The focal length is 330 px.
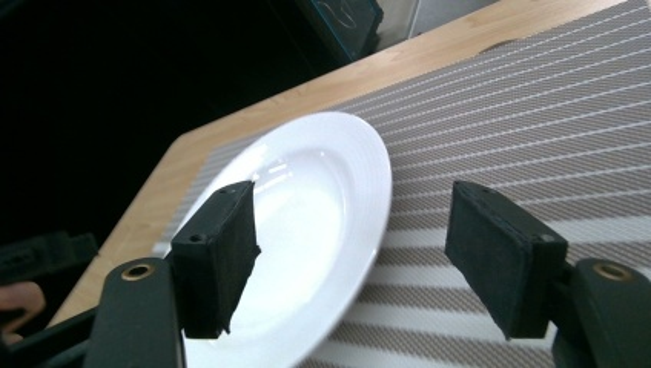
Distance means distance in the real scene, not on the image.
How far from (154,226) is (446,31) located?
1.383 feet

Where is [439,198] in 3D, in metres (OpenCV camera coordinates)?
(0.069, 0.009, 0.199)

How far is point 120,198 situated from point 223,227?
4.084 ft

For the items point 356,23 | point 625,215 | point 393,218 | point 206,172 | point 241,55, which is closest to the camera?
point 625,215

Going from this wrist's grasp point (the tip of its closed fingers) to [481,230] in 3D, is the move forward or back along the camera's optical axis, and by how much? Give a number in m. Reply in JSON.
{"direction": "back", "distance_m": 0.031}

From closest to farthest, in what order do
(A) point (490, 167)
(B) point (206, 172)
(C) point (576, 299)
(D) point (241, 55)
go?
(C) point (576, 299), (A) point (490, 167), (B) point (206, 172), (D) point (241, 55)

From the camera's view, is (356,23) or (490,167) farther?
(356,23)

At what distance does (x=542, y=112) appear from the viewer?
0.191 m

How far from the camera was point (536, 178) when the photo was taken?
0.558 feet

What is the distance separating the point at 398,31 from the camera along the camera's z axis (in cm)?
159.7

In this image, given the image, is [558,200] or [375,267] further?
[375,267]

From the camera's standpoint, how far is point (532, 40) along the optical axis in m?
0.229

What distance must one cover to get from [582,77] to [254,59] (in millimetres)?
1343

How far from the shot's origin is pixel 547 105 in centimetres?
19.2

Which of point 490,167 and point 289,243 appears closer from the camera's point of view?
point 490,167

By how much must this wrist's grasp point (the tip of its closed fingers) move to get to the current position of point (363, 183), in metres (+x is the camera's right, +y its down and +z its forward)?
(0.014, -0.007, 0.085)

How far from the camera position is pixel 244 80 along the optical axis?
56.80 inches

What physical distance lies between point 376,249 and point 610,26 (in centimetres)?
19.4

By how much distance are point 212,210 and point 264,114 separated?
1.248 ft

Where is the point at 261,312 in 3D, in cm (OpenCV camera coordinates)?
(-4.4, 8.9, 23.0)

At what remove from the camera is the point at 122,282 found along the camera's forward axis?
0.211 ft

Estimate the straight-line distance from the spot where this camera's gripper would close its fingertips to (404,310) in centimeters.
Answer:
9.0

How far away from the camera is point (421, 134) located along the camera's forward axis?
0.792ft

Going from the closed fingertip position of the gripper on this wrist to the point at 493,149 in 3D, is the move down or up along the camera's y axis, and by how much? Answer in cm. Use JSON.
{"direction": "up", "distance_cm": 2.7}

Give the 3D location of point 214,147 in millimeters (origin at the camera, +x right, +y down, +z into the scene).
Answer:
(-162, -52, 487)

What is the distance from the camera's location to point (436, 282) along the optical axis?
0.170 m

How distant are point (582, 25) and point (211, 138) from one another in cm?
46.4
